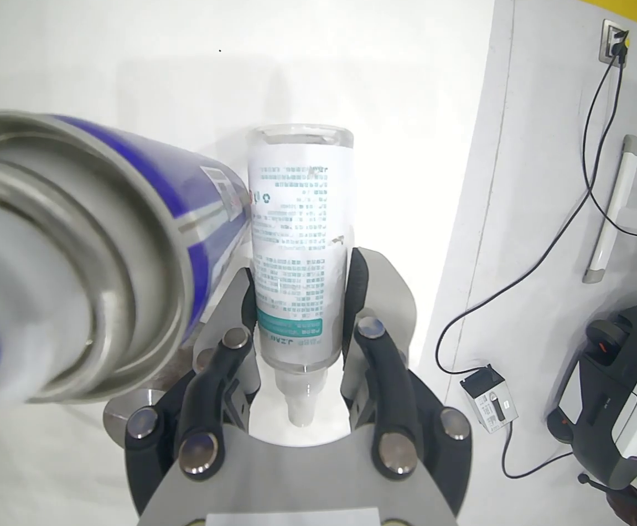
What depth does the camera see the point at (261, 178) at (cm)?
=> 8.4
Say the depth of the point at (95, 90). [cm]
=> 9.8
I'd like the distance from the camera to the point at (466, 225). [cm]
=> 77.1
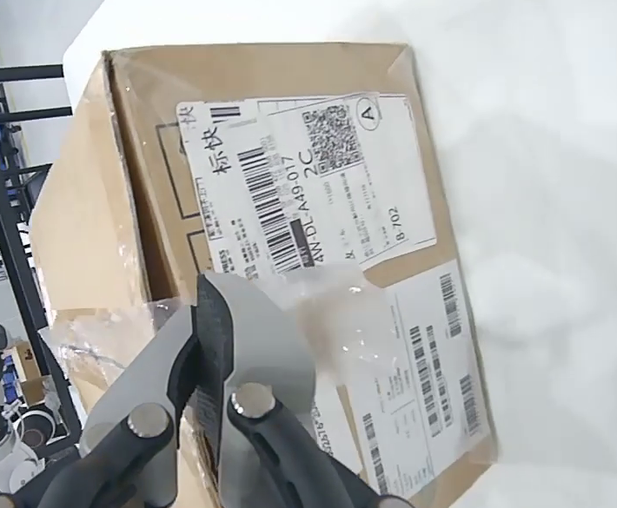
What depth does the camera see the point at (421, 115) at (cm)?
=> 23.5
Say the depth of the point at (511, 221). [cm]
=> 22.1
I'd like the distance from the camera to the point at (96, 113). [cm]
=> 13.9
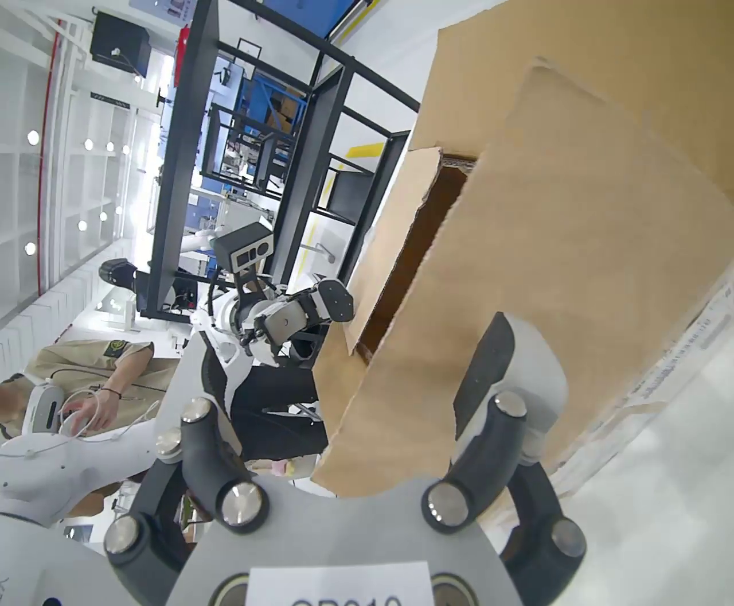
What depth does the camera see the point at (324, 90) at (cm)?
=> 85.6
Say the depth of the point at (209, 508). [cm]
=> 6.0
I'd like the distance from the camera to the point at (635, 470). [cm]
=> 22.1
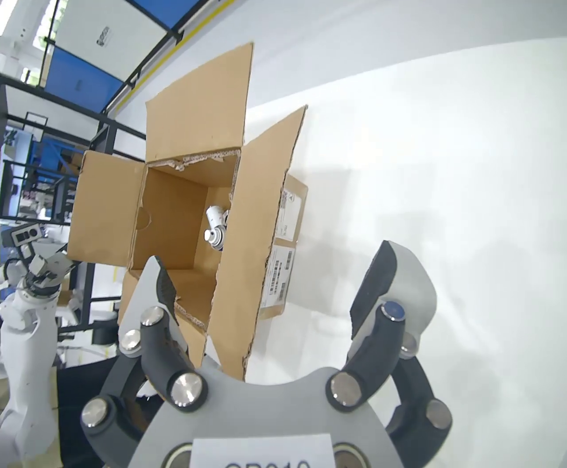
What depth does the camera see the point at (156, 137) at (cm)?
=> 39.7
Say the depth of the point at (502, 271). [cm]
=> 21.2
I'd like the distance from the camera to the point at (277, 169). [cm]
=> 15.9
